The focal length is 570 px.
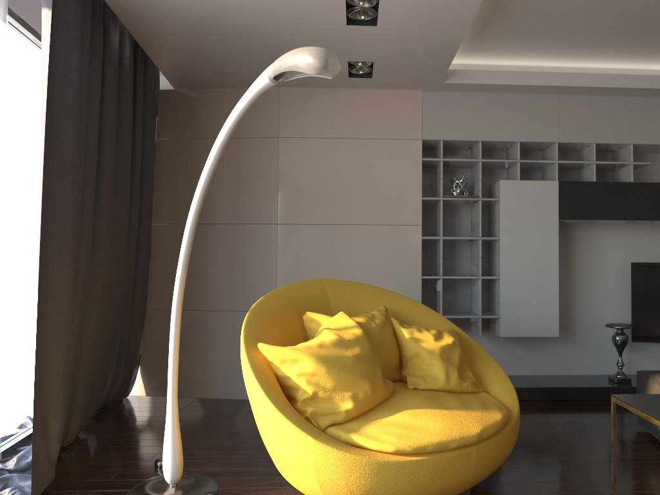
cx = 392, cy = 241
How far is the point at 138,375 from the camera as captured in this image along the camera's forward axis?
459 cm

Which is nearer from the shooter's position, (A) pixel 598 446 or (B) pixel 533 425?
(A) pixel 598 446

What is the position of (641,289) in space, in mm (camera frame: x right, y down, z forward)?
(2175, 418, 4949)

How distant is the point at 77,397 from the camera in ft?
11.1

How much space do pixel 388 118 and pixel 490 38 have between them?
1.03m

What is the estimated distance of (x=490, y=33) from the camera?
155 inches

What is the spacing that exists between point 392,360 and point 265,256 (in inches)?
74.8

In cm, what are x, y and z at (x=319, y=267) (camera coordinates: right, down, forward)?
(-58, 21, 453)

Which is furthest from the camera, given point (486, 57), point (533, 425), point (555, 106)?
point (555, 106)

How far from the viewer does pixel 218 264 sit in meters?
4.56

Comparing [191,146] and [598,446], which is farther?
[191,146]

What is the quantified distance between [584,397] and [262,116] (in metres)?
3.43

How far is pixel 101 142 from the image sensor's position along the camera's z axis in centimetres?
346

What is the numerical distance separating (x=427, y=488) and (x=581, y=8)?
115 inches

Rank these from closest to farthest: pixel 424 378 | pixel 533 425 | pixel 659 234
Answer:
pixel 424 378
pixel 533 425
pixel 659 234

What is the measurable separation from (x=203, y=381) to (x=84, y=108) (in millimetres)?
2348

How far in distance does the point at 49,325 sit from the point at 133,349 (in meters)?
1.59

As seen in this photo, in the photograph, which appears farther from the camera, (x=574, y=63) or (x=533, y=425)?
(x=574, y=63)

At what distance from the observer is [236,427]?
3.76 meters

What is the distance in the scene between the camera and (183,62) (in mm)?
4002

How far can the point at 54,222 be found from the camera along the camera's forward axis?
2.83 m

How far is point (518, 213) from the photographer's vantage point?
15.2 feet

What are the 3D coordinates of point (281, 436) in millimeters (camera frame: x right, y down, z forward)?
(-433, 756, 2207)
